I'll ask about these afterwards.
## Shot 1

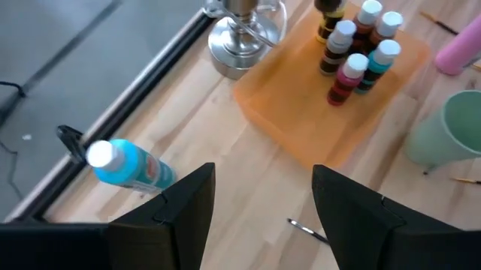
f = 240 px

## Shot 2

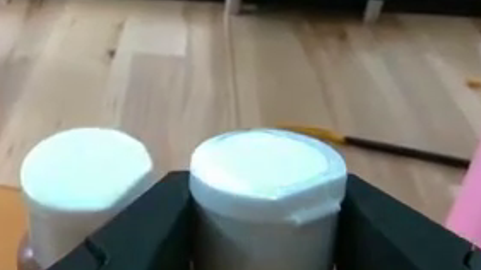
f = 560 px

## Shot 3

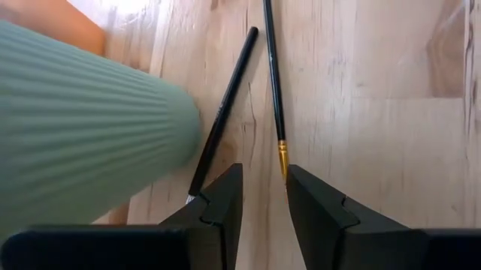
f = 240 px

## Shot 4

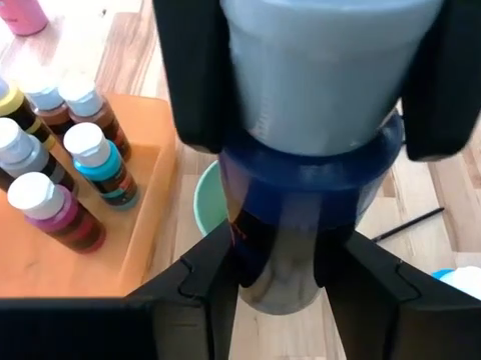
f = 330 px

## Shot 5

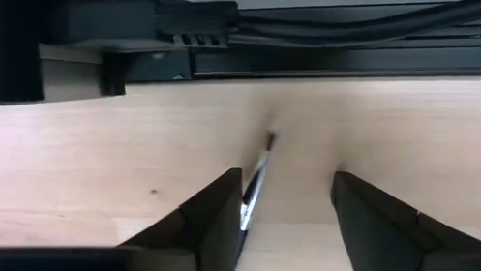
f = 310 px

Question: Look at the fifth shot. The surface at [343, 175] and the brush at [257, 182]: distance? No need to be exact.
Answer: 0.03 m.

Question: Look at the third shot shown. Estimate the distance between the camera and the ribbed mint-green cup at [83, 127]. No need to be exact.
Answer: 0.07 m.

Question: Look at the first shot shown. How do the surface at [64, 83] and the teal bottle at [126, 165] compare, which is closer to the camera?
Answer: The teal bottle at [126, 165].

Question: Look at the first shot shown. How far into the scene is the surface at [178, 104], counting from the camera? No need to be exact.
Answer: 0.43 m.

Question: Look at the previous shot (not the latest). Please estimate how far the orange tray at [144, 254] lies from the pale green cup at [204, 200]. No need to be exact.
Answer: 0.11 m.

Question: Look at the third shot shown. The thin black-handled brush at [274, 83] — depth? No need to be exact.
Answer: 0.13 m.

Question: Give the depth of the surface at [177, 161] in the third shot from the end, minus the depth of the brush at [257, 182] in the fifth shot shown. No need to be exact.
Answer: 0.03 m.

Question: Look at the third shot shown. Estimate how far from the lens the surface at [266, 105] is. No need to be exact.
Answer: 0.14 m.

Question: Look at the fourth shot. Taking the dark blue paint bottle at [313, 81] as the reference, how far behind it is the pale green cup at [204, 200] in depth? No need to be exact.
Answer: 0.18 m.

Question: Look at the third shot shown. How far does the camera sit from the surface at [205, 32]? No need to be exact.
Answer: 0.16 m.

